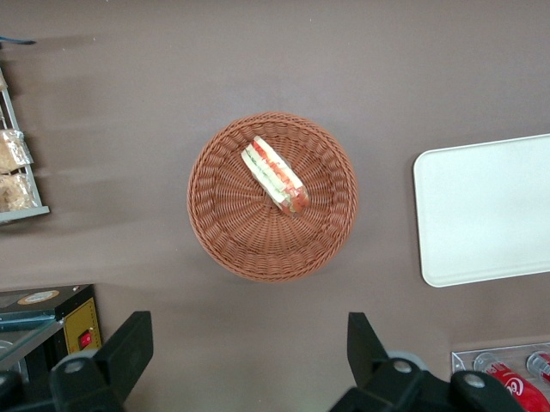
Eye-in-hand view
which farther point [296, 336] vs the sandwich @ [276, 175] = point [296, 336]
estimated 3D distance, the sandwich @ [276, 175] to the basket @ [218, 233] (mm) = 173
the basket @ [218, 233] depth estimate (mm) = 614
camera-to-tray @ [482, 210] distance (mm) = 635
